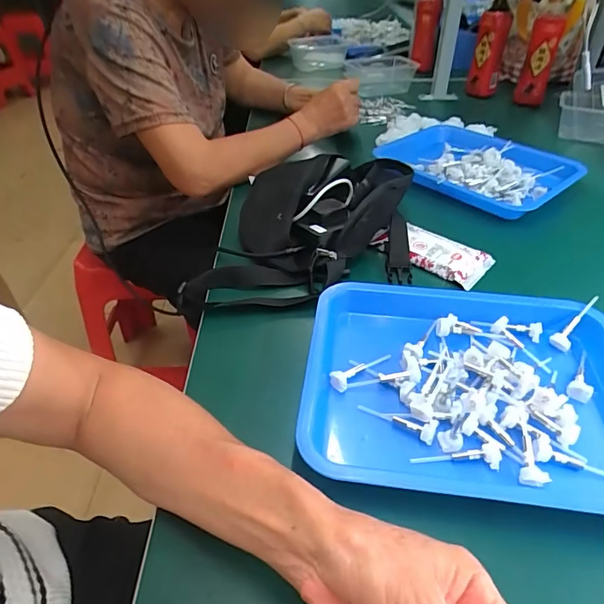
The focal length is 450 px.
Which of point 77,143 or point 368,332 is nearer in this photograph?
point 368,332

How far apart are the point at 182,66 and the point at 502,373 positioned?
709mm

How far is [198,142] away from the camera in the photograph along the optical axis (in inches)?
26.35

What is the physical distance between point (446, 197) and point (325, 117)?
24.5 cm

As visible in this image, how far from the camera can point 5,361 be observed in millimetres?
266

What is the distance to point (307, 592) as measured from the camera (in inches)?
9.23

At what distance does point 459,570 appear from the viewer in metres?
0.23

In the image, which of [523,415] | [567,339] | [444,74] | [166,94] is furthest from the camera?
[444,74]

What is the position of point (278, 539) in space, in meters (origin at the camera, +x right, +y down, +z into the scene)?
(-0.013, 0.131, 0.248)

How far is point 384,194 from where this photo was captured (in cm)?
55.4

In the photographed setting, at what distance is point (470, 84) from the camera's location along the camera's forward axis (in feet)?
3.61

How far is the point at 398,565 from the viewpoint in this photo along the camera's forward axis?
0.21 meters

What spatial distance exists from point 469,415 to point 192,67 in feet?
2.45

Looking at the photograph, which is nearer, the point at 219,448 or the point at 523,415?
the point at 219,448

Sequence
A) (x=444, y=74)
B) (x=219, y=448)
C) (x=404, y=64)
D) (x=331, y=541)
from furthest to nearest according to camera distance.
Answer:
(x=404, y=64), (x=444, y=74), (x=219, y=448), (x=331, y=541)

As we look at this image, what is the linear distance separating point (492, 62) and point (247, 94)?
0.60 metres

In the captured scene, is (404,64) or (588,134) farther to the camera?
(404,64)

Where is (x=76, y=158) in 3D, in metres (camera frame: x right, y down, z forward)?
(-0.415, -0.265, 0.829)

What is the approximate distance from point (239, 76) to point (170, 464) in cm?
95.8

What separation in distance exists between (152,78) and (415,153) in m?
0.46

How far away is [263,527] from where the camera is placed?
25.5 cm

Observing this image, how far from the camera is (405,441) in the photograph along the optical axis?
0.36 m

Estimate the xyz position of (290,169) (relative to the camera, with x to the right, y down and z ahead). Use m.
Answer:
(-0.018, -0.198, 0.671)
